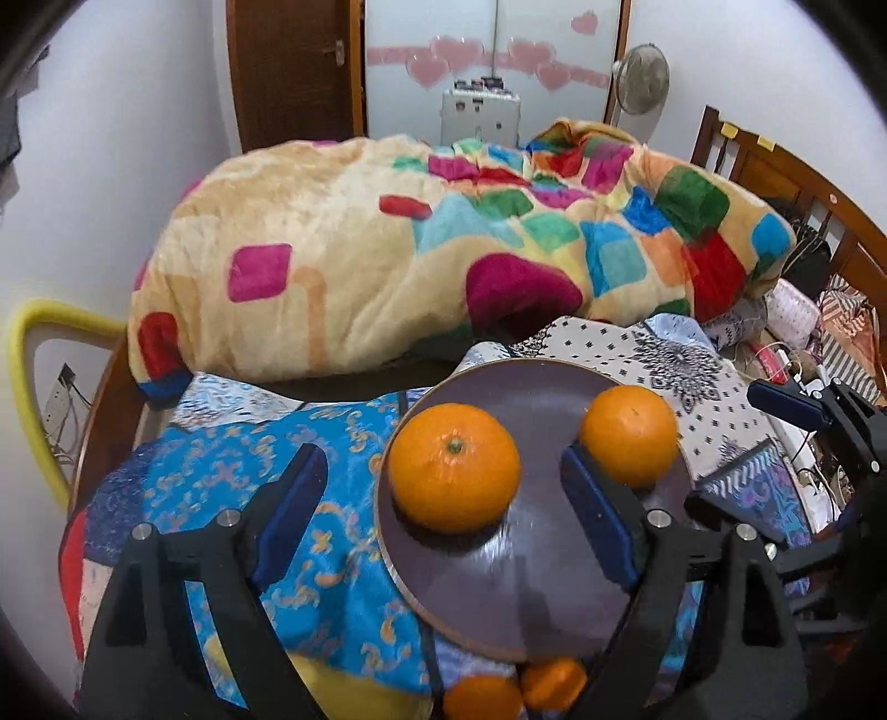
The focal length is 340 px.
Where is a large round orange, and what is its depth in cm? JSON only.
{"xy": [454, 463], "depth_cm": 14.7}
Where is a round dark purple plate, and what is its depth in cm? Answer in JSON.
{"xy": [521, 591], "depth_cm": 14.5}
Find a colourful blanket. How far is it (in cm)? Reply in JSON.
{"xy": [306, 258], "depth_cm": 38.9}
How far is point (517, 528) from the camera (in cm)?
17.2
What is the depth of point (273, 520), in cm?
6.8
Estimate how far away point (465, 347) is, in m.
0.395
